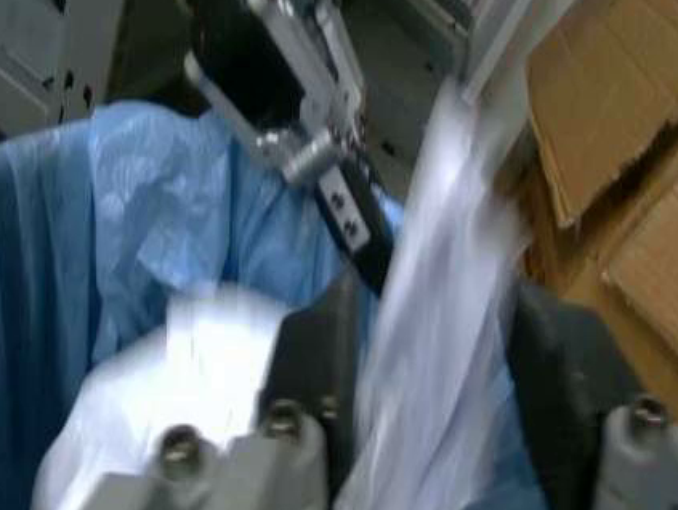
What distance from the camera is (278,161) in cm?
20.0

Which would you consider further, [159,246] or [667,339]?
[667,339]

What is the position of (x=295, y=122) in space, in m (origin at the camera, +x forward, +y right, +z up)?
(0.198, -0.016, 0.037)

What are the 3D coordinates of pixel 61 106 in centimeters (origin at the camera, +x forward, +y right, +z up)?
(64.2, -32.8, 13.1)

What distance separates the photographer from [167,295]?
0.210 m

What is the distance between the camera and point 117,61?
60.6 centimetres

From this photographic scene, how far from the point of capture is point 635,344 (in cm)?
45.8

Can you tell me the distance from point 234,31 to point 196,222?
0.060 metres

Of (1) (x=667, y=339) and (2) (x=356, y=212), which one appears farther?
(1) (x=667, y=339)

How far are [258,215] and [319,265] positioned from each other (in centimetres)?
3.1

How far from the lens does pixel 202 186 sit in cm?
20.8

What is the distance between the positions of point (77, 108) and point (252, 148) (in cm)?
50.8

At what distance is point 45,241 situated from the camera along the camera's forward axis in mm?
196

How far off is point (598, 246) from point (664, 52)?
15.2 cm

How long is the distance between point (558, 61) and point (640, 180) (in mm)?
266

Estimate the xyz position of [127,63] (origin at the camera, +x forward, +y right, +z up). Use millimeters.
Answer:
(615, -240, 163)

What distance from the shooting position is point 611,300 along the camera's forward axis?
1.489ft

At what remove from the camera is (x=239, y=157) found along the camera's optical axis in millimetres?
214

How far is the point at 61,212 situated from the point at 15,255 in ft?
0.062

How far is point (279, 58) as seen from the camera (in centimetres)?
18.3
